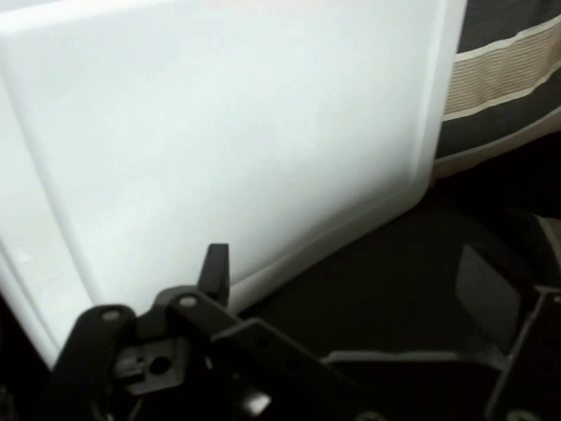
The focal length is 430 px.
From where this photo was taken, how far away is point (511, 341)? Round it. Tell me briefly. Measured from the camera, point (511, 341) is 13cm away.
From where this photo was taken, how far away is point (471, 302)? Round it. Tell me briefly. Measured from the camera, point (471, 302) is 15cm away.
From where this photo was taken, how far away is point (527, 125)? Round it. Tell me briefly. Measured from the camera, point (527, 125) is 74cm away.
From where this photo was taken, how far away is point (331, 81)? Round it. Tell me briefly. Measured from the camera, point (331, 81) is 46cm away.
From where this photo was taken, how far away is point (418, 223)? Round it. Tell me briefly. Measured from the camera, point (418, 223) is 66cm away.
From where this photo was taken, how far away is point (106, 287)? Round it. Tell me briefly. Measured from the camera, point (106, 287) is 38cm away.
